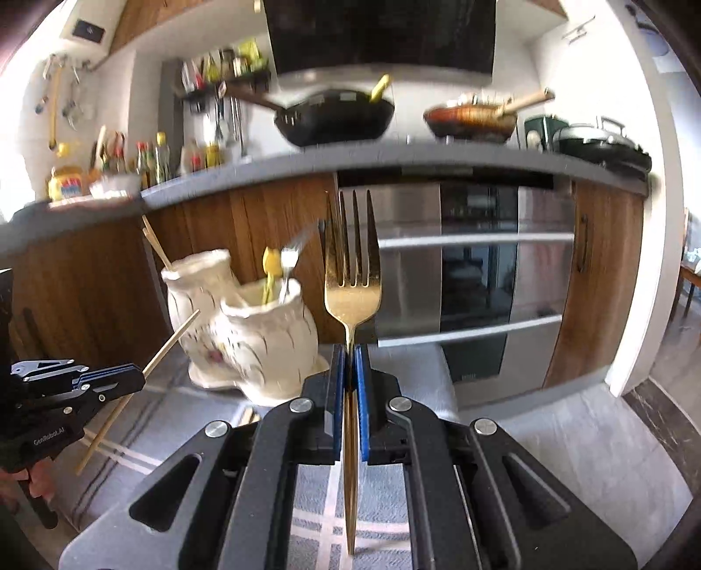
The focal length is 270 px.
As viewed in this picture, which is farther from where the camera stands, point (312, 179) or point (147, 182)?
point (147, 182)

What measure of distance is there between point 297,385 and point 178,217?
1.609 ft

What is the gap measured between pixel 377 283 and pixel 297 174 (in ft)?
1.275

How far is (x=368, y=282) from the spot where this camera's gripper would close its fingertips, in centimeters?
4.5

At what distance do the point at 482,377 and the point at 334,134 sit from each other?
0.764 m

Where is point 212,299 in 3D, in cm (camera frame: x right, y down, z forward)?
(-13.3, 1.2, 24.3)

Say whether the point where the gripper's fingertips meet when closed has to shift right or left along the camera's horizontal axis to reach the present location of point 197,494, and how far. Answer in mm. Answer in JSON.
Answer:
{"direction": "left", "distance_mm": 35}

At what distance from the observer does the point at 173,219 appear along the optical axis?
50.8 centimetres

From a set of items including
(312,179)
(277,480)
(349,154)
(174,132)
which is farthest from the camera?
(174,132)

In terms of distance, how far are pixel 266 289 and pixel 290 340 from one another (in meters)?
0.071

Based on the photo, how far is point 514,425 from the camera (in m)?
0.672

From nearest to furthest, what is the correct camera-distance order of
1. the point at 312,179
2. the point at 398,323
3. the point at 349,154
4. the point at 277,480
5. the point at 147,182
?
the point at 277,480
the point at 349,154
the point at 312,179
the point at 398,323
the point at 147,182

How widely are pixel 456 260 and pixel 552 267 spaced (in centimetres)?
28.2

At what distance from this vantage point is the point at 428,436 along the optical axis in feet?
0.208

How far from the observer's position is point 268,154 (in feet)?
3.203

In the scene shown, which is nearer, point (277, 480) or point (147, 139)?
point (277, 480)

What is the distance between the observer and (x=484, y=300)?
0.566 m

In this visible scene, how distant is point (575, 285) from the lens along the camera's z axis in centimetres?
53.9

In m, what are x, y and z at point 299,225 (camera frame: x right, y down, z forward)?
(-0.094, -0.123, 0.516)

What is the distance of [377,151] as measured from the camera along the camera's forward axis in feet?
1.444

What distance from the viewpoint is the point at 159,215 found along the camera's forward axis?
50.3 cm

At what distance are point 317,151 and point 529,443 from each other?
3.168 ft

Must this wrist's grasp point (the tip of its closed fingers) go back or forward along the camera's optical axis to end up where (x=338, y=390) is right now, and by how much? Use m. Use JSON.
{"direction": "back", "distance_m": 0.041}

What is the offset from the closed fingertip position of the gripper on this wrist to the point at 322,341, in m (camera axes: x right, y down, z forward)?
(-0.057, 0.085, 0.471)

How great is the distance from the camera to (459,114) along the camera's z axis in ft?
1.993

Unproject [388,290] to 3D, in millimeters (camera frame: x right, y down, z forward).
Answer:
(86, 7, 559)

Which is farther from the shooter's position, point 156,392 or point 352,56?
point 352,56
